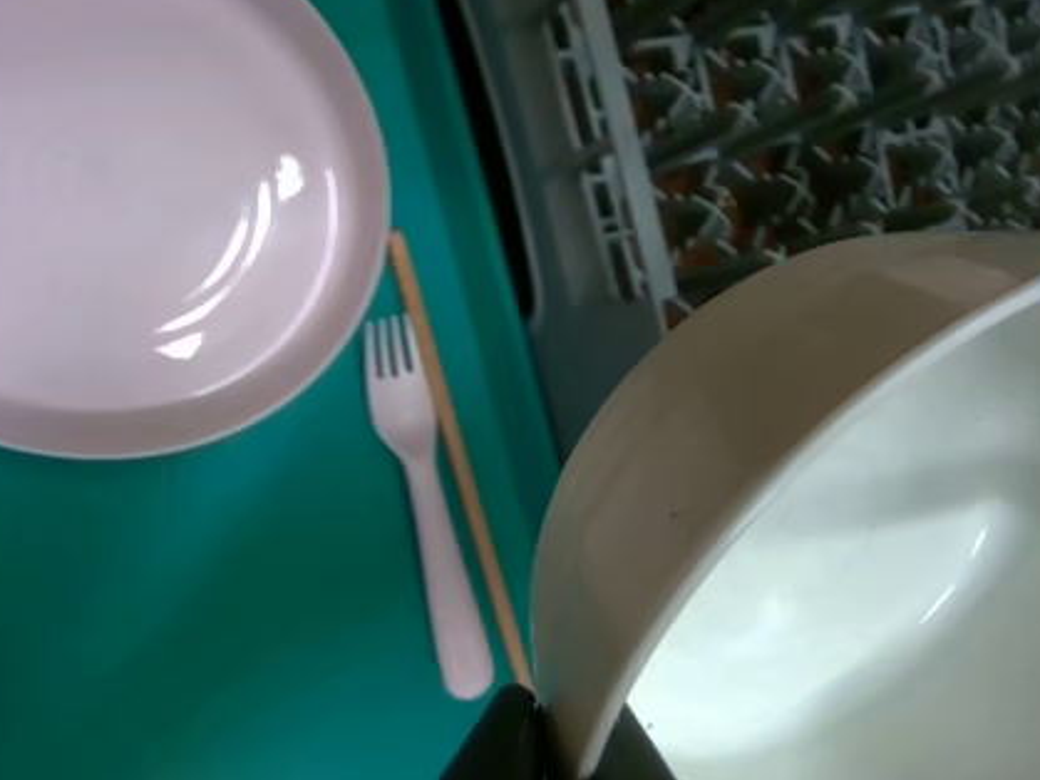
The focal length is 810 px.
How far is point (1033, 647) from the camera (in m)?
0.145
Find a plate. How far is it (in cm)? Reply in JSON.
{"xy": [75, 165], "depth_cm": 27.0}
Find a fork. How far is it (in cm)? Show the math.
Location: (395, 376)
Endpoints: (382, 321), (468, 698)
Size in pixels = √((468 - 382)² + (698 - 321)²) = 387 px
True size ≈ 15.8 cm
Depth = focal length · true size / size in pixels = 810 · 15.8 / 387 = 33.1 cm
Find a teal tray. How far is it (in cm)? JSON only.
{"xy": [103, 686], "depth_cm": 28.1}
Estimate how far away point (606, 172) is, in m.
0.277
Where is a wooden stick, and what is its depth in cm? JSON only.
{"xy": [395, 239], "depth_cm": 31.7}
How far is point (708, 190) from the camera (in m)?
0.364
